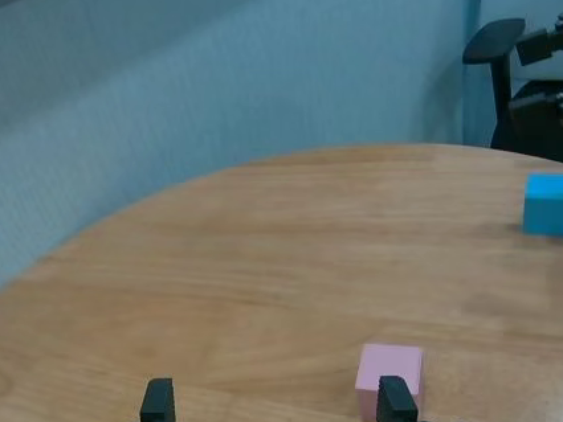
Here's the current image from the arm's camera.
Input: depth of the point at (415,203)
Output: The point at (415,203) sits about 0.429 m away.
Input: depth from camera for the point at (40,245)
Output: Roughly 0.485 m.
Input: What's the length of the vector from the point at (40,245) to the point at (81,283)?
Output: I get 0.084 m.
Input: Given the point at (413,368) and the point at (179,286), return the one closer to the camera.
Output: I'd say the point at (413,368).
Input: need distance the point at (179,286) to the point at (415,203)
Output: ~0.200 m
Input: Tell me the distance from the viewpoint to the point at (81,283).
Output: That's 0.435 m.
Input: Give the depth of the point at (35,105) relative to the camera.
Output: Depth: 0.462 m.
